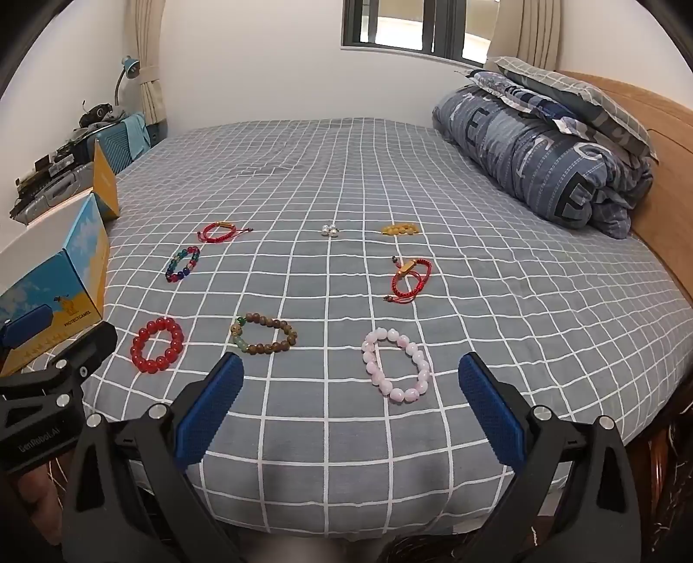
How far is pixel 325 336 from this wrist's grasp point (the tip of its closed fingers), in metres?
0.130

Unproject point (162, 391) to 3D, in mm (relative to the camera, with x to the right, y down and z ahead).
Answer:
(-177, 101, 184)

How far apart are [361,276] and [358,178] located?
410 mm

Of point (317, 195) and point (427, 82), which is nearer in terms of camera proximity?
point (317, 195)

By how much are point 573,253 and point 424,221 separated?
32.1 centimetres

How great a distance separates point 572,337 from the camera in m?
0.254

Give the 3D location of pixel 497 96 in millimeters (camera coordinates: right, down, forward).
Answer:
(487, -632, 646)

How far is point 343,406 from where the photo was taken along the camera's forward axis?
0.199 metres

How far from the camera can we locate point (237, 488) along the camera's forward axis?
138 millimetres

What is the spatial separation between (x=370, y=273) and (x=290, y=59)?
1.192 metres

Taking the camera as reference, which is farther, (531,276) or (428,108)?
(428,108)

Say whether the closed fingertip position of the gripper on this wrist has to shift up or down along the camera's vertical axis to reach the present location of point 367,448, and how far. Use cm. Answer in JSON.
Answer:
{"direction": "down", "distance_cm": 8.9}

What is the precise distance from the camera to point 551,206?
50.2 centimetres

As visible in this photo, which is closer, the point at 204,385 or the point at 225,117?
the point at 204,385

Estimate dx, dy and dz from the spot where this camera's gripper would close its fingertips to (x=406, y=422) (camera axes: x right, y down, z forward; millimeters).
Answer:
(41, 76, 61)

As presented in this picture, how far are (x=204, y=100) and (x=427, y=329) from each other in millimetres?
1450

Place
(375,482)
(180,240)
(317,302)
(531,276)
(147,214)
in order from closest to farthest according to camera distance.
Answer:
1. (375,482)
2. (317,302)
3. (531,276)
4. (180,240)
5. (147,214)

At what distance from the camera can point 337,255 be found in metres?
0.356

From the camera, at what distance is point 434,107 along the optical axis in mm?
1039

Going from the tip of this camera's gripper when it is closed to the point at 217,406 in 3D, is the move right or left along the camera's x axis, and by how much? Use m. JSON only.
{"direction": "left", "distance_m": 0.051}

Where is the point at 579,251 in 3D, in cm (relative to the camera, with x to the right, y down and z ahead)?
(46.9, -6.3, 40.7)

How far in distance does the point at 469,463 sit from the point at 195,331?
28.9 centimetres

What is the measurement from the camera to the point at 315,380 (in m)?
0.215

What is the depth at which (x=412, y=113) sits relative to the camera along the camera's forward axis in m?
1.074

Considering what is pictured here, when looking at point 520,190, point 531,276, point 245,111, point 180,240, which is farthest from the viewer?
point 245,111

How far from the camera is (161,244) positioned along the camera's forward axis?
0.360 metres

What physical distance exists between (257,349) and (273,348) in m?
0.015
